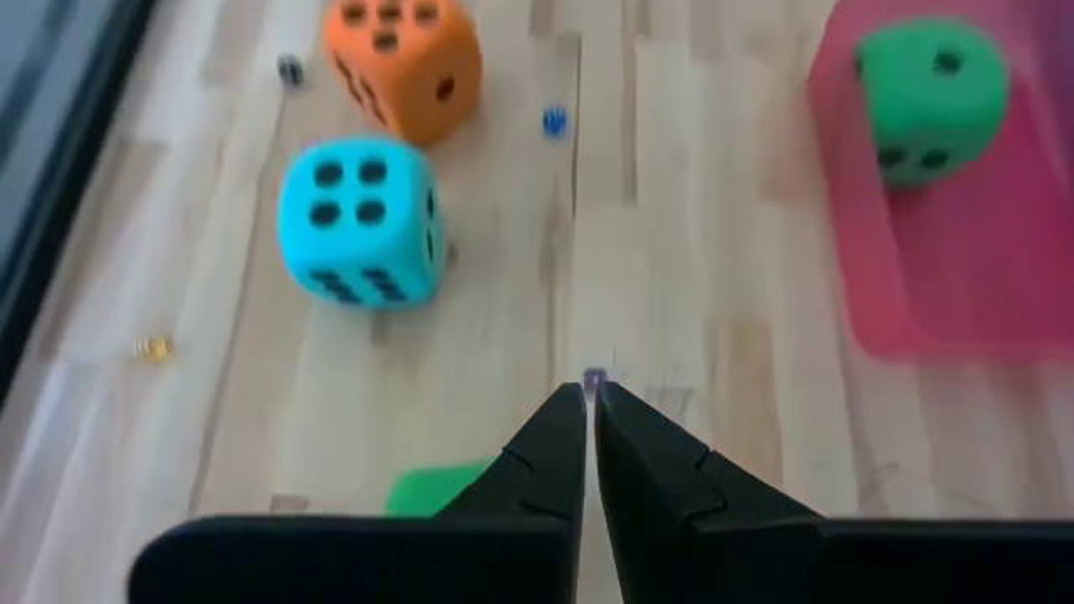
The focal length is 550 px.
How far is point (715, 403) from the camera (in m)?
0.340
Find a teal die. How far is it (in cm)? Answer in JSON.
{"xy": [358, 222], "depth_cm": 29.6}
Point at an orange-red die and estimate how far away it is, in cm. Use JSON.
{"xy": [403, 62], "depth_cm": 33.5}
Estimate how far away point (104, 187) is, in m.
0.396
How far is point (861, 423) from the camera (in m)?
0.334
